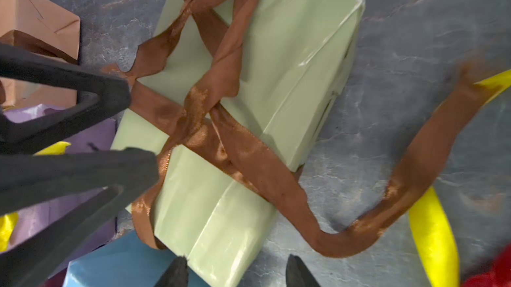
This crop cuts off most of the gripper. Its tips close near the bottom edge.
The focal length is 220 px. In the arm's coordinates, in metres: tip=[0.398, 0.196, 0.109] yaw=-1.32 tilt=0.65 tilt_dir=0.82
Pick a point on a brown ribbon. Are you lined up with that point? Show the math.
Brown ribbon: pixel (221, 140)
Going straight down, the gripper lands at: (258, 244)
Gap right in the picture ~ -0.020 m
Gap up in the picture ~ 0.055 m
Picture right, in the arm's axes = (cos(yaw), sin(yaw)) = (cos(-1.32), sin(-1.32)) = (0.248, -0.969)
Picture up, in the arm's axes = (-sin(yaw), cos(yaw)) = (0.969, 0.248)
Move = gap right * picture right + gap up * picture up = -0.020 * (0.248, -0.969) + 0.055 * (0.969, 0.248) = (0.048, 0.033) m
New position = tip + move = (0.398, 0.196) + (0.048, 0.033) = (0.446, 0.229) m
Length of the move = sqrt(0.048**2 + 0.033**2) = 0.058 m
Lined up (within 0.02 m)? 0.058 >= 0.02, so no
